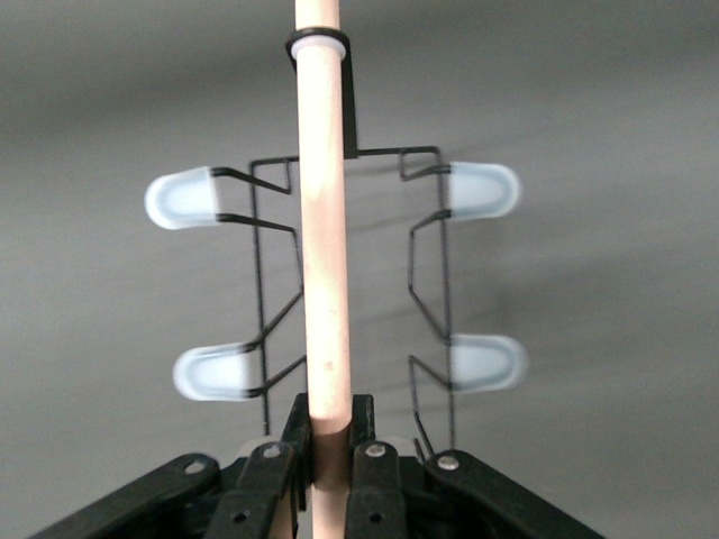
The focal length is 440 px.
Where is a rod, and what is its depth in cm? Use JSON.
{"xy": [318, 61], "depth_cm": 13.7}
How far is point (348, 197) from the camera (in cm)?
40.0
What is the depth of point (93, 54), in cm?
39.1
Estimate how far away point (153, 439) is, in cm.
46.6
